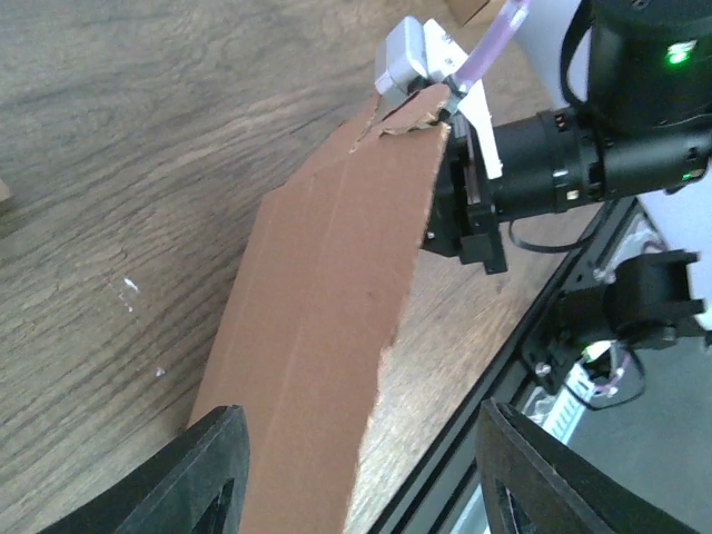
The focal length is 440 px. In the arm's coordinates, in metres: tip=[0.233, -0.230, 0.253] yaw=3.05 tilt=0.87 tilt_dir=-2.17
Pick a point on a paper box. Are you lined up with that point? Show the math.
Paper box: pixel (317, 300)
Spot straight below the gripper: (186, 413)
Gap right in the image ≈ 0.020 m
Gap up in the image ≈ 0.045 m
Image right, in the arm's axes = (cos(yaw), sin(yaw)) = (cos(3.05), sin(3.05)) = (-0.996, 0.091)
Image up, in the arm's axes = (-sin(yaw), cos(yaw)) = (-0.091, -0.996)
Move = gap right × image right + gap up × image up = 0.020 × (-0.996, 0.091) + 0.045 × (-0.091, -0.996) = (-0.024, -0.043) m
Goal = tip + move = (0.233, -0.230) + (-0.024, -0.043) = (0.209, -0.273) m
Distance to move = √((-0.024)² + (-0.043)²) = 0.049 m
Lined up (within 0.02 m)? 0.049 ≥ 0.02, so no
